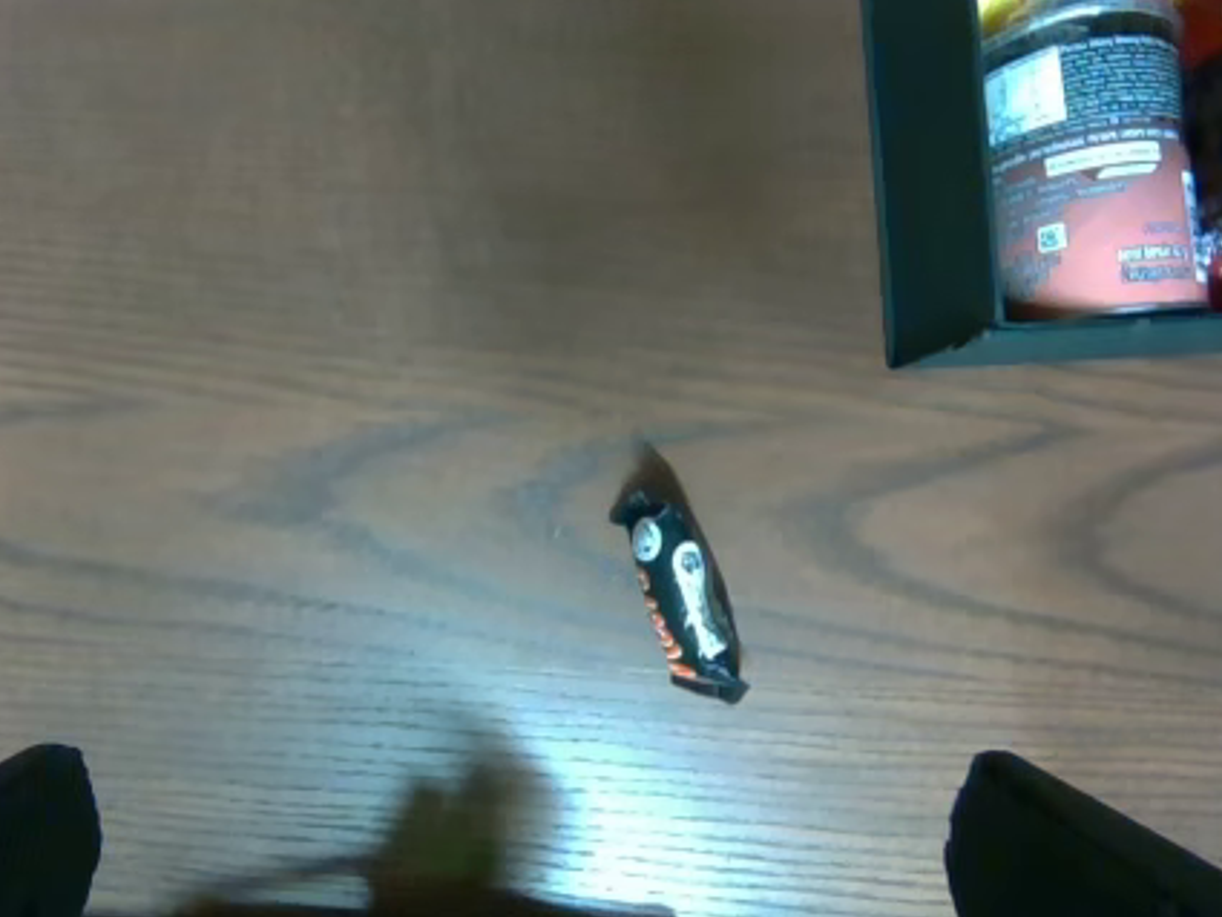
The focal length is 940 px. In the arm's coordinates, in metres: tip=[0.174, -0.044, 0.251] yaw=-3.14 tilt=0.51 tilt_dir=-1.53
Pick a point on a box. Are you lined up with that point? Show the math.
Box: at (950, 326)
Spot straight below the gripper: (521, 593)
Gap right in the image ≈ 0.137 m
Gap up in the image ≈ 0.092 m
Image right, in the arm's axes = (cos(yaw), sin(yaw)) = (cos(-3.14), sin(-3.14)) = (-1.000, -0.002)
Image up, in the arm's axes = (-sin(yaw), cos(yaw)) = (0.002, -1.000)
Move = gap right * image right + gap up * image up = 0.137 * (-1.000, -0.002) + 0.092 * (0.002, -1.000) = (-0.137, -0.092) m
Target = tip + move = (0.174, -0.044) + (-0.137, -0.092) = (0.037, -0.136) m
Distance to move = sqrt((-0.137)^2 + (-0.092)^2) = 0.165 m
Lined up (within 0.02 m)? 0.165 >= 0.02, so no
